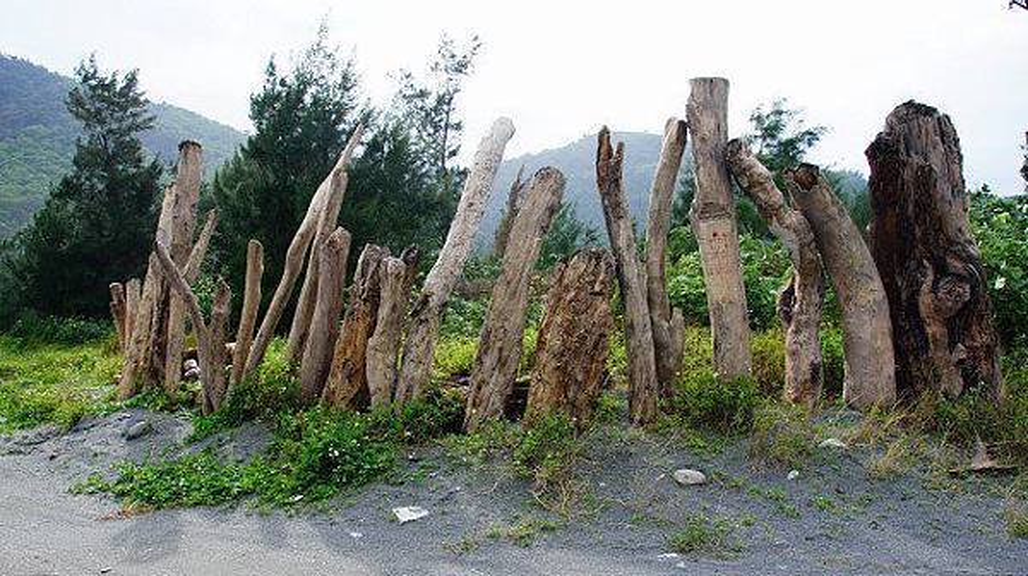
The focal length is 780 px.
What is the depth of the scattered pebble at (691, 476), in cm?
452.7
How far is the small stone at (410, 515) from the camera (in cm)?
441.8
